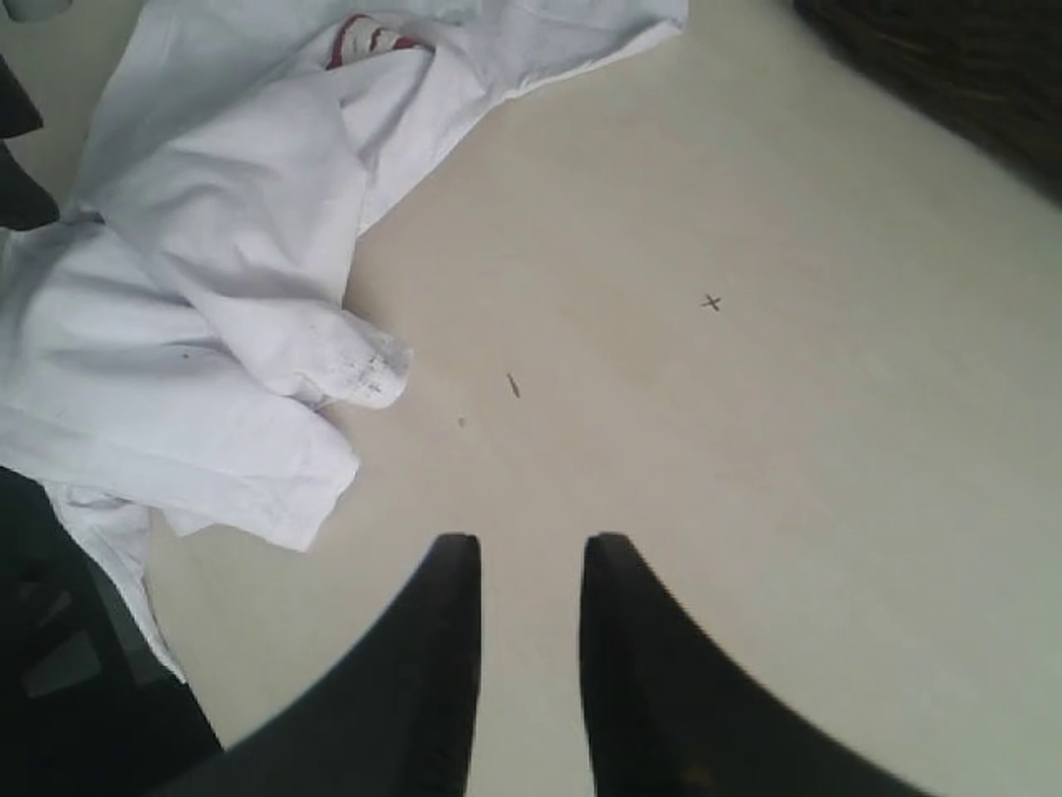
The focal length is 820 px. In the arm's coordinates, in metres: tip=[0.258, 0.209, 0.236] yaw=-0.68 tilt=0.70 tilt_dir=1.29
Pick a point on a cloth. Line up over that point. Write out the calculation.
Cloth: at (178, 336)
Spot straight below the gripper: (698, 601)
Error right in the image ≈ -0.240 m
Error up in the image ≈ 0.120 m
Image right, in the arm's axes = (cos(yaw), sin(yaw)) = (cos(-0.68), sin(-0.68)) = (0.778, -0.629)
Image up, in the arm's axes = (-sin(yaw), cos(yaw)) = (0.629, 0.778)
Move = error right * image right + error up * image up = -0.240 * (0.778, -0.629) + 0.120 * (0.629, 0.778) = (-0.111, 0.244) m
New position = tip + move = (0.258, 0.209) + (-0.111, 0.244) = (0.147, 0.453) m
Length of the move = sqrt((-0.111)^2 + 0.244^2) = 0.268 m
Lined up to begin with (within 0.02 m)? 0.268 >= 0.02, so no
